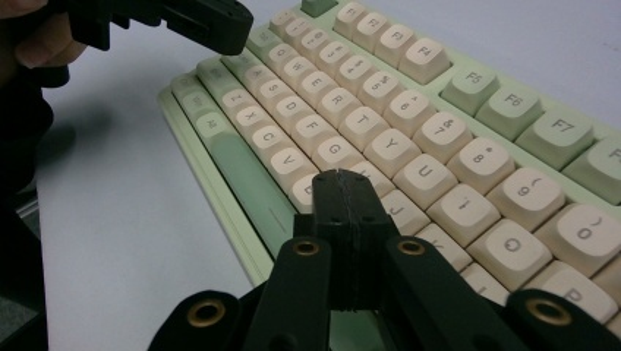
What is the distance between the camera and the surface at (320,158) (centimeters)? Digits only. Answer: 13.7
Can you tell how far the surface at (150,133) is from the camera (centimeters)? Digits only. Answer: 21.6
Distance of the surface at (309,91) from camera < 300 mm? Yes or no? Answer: yes
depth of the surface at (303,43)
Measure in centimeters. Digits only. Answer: 18.2
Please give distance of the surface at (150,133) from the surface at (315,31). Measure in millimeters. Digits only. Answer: 129
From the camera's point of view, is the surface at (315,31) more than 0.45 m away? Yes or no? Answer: no
